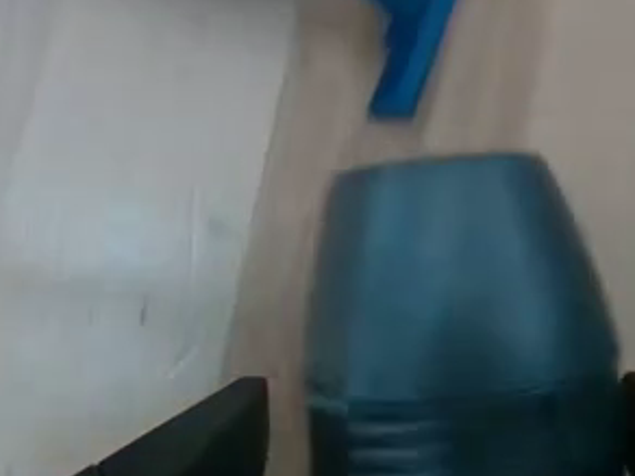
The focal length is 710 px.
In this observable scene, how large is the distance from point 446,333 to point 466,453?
0.59 inches

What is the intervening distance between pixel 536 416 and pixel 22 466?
0.089 meters

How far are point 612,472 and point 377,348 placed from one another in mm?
36

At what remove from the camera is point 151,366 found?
127 mm

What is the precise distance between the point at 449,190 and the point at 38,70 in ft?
0.280

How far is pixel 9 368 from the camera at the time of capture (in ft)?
0.416

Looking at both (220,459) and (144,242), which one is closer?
(220,459)

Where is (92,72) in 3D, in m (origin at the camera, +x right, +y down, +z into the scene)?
(-0.041, -0.030, 0.136)

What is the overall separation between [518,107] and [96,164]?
0.079m

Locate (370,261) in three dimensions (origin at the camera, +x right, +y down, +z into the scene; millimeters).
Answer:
(7, 3, 92)

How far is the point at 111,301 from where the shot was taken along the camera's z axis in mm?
129

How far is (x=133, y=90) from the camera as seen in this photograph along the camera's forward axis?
0.135 meters

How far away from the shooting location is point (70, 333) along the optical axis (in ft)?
0.419

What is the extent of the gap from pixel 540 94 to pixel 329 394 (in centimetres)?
7.7

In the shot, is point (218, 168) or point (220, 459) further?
point (218, 168)

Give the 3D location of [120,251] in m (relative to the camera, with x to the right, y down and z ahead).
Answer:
(-0.035, 0.003, 0.130)

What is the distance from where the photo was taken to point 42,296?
0.423ft

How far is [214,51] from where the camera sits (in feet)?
0.448

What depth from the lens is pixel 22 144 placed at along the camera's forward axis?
134 mm

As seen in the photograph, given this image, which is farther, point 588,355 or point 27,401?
point 27,401

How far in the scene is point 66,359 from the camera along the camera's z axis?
127mm
